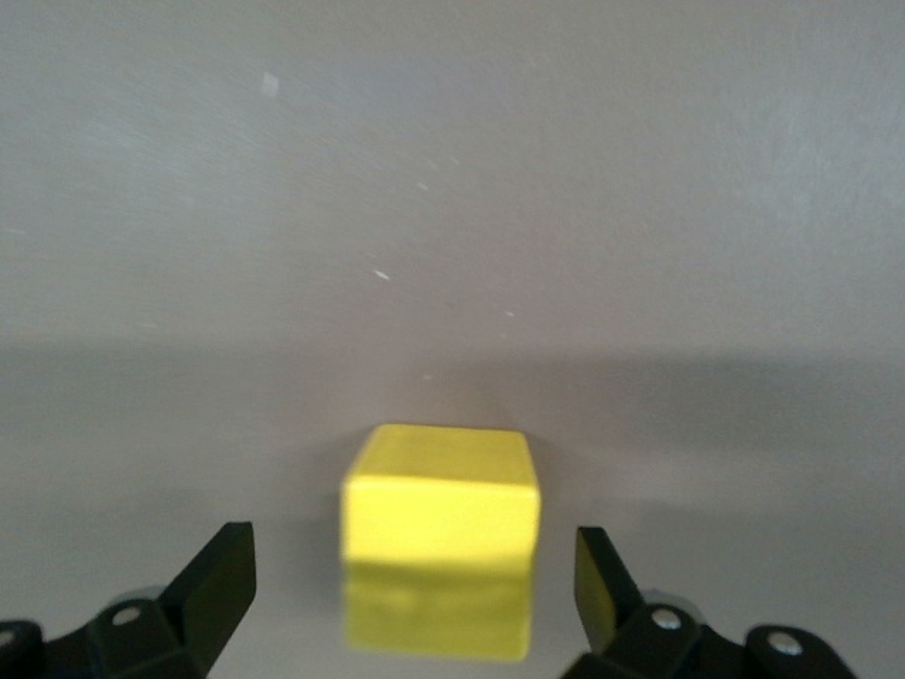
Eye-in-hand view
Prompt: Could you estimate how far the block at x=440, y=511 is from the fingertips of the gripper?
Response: 1.4 inches

